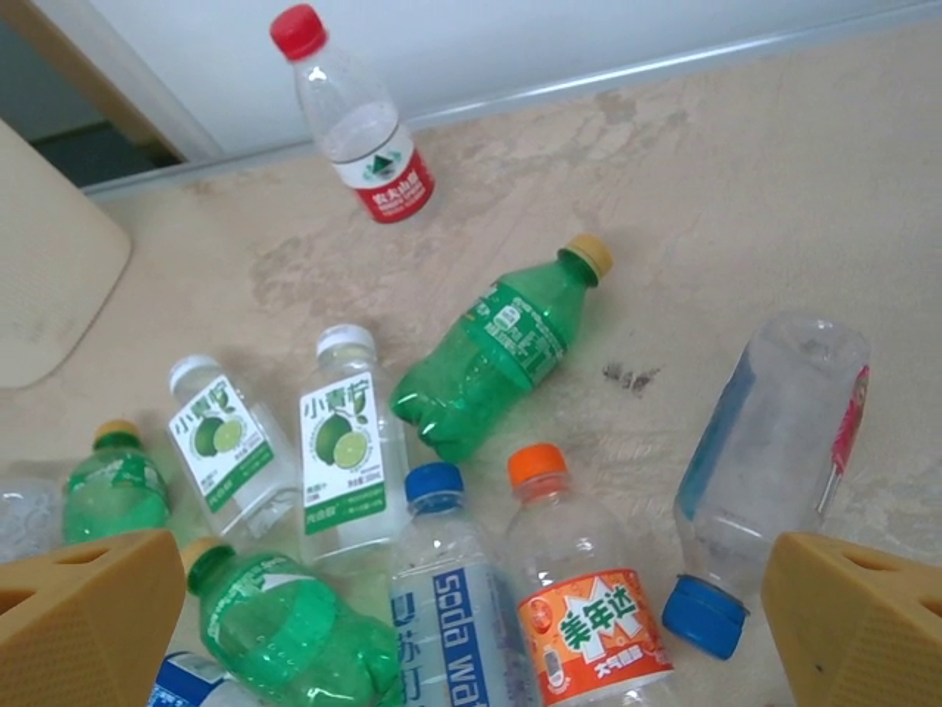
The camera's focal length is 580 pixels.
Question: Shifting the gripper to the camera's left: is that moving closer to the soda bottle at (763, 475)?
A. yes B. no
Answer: B. no

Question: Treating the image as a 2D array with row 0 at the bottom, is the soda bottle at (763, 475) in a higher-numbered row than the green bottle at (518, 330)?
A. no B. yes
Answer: A. no

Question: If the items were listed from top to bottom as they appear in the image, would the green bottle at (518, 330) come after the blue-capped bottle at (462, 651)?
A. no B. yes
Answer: A. no

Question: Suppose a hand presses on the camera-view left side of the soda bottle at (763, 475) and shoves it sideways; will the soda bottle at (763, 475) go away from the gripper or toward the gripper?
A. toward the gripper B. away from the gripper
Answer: B. away from the gripper

